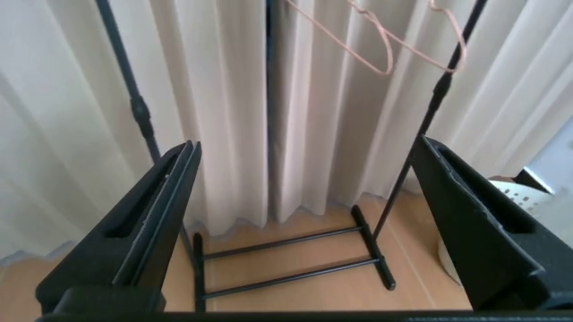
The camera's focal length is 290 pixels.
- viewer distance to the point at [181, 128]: 0.9 m
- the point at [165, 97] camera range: 0.8 m
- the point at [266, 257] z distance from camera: 1.3 m
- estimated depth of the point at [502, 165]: 1.5 m
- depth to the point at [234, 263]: 1.2 m
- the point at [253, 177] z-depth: 1.1 m
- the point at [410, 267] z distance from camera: 1.2 m
